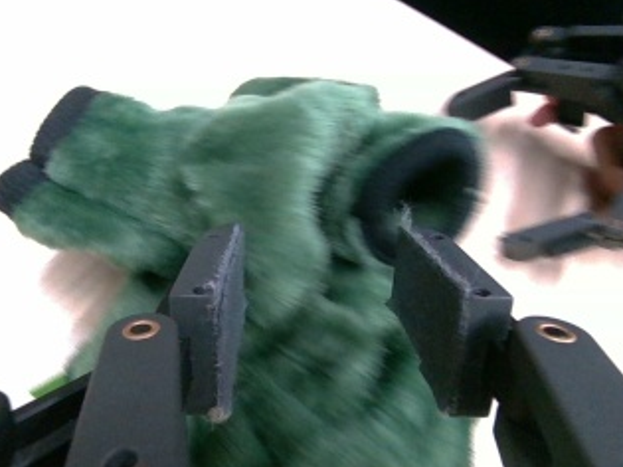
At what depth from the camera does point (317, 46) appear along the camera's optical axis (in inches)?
11.07

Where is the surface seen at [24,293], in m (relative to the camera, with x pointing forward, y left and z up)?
(0.149, 0.104, -0.022)

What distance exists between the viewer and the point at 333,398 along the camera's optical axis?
0.137 metres

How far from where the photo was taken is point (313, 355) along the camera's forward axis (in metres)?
0.141

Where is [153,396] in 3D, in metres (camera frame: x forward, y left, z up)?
(0.054, 0.020, -0.021)

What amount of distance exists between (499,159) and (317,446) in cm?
21.9

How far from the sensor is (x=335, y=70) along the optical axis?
274 mm

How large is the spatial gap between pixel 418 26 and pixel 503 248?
0.204 m

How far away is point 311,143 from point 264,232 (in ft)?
0.109

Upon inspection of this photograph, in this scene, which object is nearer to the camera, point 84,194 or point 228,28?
point 84,194

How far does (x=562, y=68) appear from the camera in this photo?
0.797 feet

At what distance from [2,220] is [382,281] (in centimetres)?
14.8

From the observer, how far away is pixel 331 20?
0.989 ft

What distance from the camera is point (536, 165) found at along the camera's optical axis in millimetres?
288

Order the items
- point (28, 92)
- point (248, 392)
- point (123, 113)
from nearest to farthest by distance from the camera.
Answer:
point (248, 392)
point (123, 113)
point (28, 92)

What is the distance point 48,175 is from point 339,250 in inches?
4.23

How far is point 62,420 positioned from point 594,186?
0.329 m

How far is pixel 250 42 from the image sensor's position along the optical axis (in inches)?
10.33

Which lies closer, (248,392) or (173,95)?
(248,392)

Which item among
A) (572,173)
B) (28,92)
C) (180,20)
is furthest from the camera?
(572,173)

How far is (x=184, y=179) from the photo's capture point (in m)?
0.146

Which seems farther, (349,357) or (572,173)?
(572,173)

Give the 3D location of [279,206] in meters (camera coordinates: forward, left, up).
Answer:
(0.137, 0.010, 0.009)
